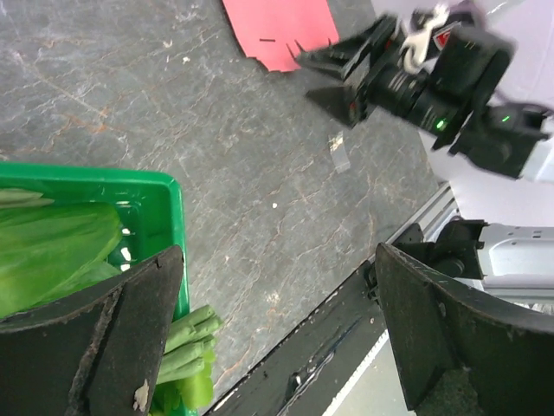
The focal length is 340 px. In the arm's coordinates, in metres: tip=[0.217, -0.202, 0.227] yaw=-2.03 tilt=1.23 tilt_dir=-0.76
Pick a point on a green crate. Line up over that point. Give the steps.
Green crate: at (147, 198)
Where the gripper would land: (133, 277)
Gap right in the picture ≈ -0.003 m
Gap up in the picture ≈ 0.068 m
Picture right, in the arm's axes = (cos(yaw), sin(yaw)) = (cos(-2.03), sin(-2.03)) = (-0.443, -0.896)
Picture up, in the arm's axes = (-sin(yaw), cos(yaw)) = (0.896, -0.443)
Move = gap right · picture right + gap up · picture up = -0.003 · (-0.443, -0.896) + 0.068 · (0.896, -0.443) = (0.062, -0.027) m
Goal = tip + move = (0.217, -0.202) + (0.062, -0.027) = (0.279, -0.229) m
Length of the move = √(0.062² + (-0.027)²) = 0.068 m
Lined up to begin with (within 0.02 m)? 0.068 ≥ 0.02, so no
